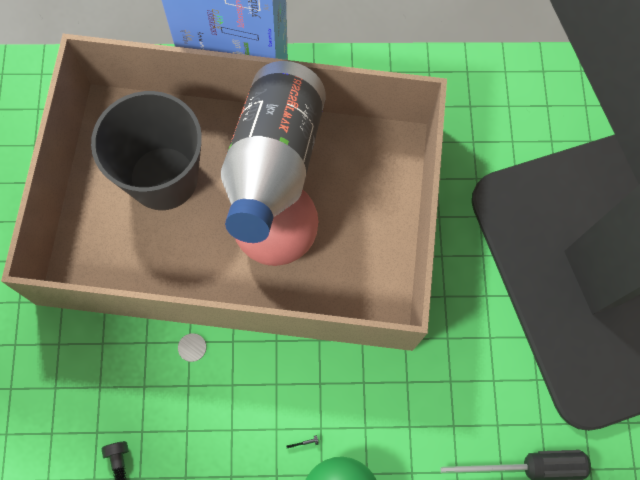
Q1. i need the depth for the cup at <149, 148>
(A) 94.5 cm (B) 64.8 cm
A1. (B)

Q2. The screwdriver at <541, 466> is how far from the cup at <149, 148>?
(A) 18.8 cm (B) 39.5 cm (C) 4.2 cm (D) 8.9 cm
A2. (B)

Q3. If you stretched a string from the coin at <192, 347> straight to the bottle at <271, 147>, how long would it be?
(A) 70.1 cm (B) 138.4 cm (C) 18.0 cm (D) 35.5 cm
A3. (C)

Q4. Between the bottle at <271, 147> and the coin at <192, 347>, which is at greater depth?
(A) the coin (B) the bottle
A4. (A)

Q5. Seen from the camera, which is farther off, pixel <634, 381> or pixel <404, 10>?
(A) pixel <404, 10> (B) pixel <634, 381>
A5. (A)

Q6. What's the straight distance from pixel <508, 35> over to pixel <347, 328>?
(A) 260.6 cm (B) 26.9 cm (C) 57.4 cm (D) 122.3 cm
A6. (D)

